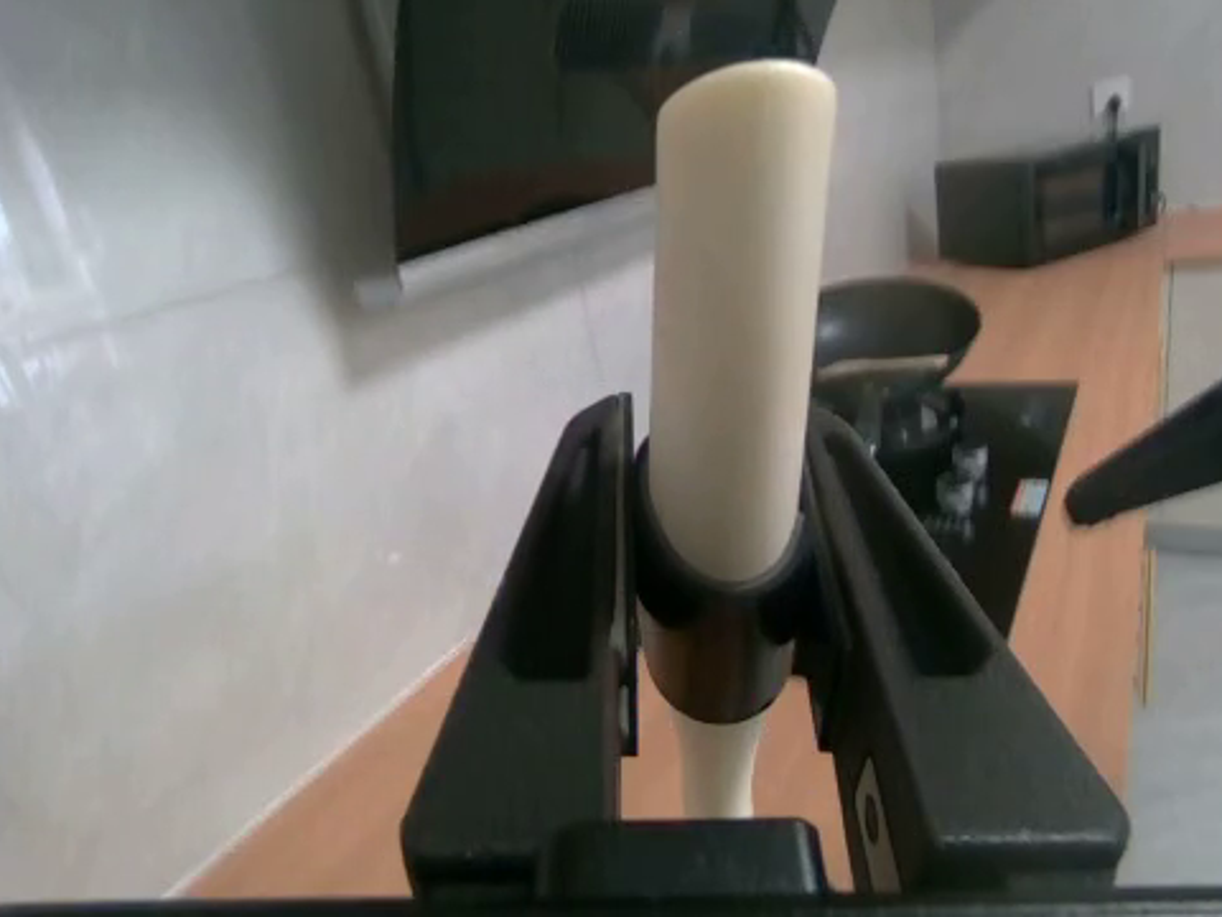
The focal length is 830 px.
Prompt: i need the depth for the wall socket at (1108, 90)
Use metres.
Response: 1.618 metres

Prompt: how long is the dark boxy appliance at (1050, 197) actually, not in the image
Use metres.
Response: 0.406 metres

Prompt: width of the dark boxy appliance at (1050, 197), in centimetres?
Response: 19.5 centimetres

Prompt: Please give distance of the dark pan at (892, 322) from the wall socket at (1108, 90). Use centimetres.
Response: 93.6 centimetres

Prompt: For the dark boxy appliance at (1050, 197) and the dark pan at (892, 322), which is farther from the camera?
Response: the dark boxy appliance

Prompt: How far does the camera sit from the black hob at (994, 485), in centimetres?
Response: 91.0 centimetres

